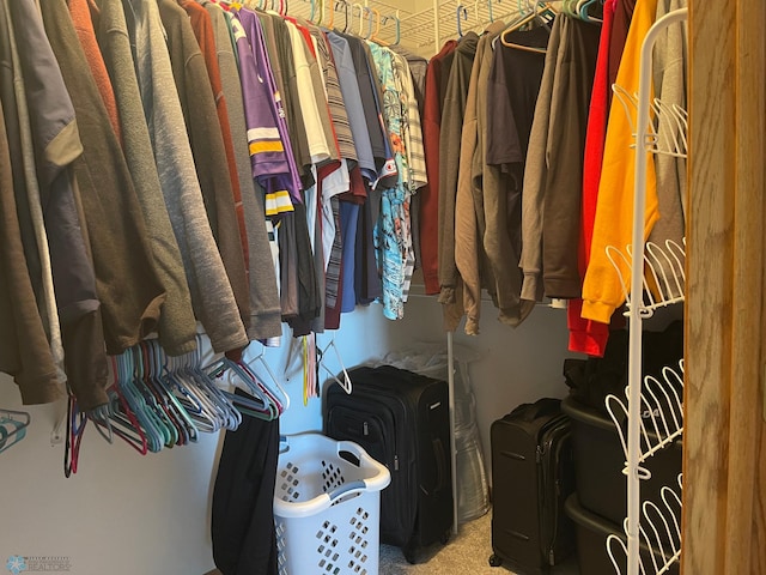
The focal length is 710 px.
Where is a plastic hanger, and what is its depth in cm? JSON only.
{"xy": [122, 415], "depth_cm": 183.0}
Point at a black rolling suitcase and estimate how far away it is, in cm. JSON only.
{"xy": [402, 447], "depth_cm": 240.3}
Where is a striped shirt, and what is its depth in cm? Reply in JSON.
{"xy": [263, 120], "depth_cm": 183.2}
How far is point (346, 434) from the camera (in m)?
2.53
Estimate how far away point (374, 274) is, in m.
2.25
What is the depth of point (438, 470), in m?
2.53
